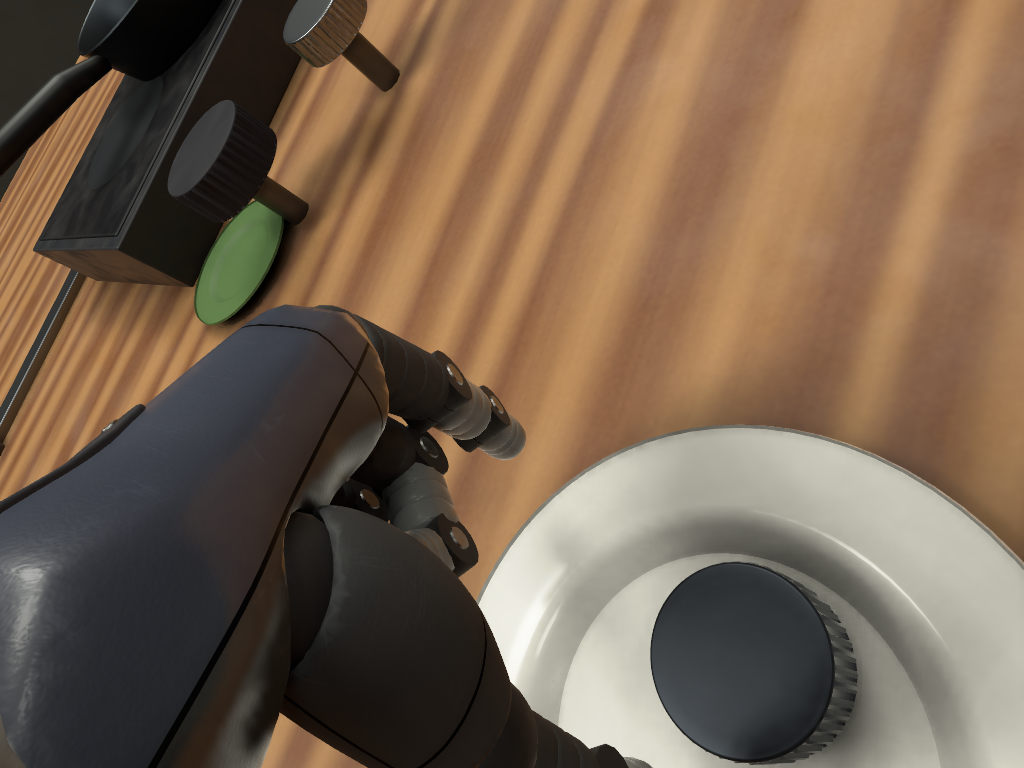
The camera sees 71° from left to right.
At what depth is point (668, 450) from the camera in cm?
22.7

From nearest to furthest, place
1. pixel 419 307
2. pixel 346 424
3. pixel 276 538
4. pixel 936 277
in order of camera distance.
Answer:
pixel 276 538 < pixel 346 424 < pixel 936 277 < pixel 419 307

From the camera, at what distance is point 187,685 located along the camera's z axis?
0.071m

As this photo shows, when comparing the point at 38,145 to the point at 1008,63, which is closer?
the point at 1008,63

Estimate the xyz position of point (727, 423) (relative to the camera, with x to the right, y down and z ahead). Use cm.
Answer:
(7.2, 1.3, 23.7)

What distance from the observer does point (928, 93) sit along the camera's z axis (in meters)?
0.238

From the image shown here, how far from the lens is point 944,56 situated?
0.785 ft

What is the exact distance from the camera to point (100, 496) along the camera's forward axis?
0.080 metres

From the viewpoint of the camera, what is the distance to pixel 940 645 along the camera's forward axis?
16.7 centimetres

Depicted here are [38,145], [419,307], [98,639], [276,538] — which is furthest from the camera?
[38,145]

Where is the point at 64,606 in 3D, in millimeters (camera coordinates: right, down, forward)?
(-43, 21, 68)

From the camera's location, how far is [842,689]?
0.173m

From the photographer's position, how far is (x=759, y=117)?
0.277 metres

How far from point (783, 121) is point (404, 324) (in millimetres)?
197

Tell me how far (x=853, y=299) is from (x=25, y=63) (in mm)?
7004

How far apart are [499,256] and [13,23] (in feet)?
22.629

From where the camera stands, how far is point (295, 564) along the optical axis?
93 mm

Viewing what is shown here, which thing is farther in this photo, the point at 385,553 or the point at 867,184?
the point at 867,184

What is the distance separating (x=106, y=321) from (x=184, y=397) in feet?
2.047

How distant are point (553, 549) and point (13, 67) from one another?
694.4 cm

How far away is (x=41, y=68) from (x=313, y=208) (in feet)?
21.883

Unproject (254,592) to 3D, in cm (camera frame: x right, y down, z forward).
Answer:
(-2.9, 2.4, 8.2)

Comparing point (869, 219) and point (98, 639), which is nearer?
point (98, 639)
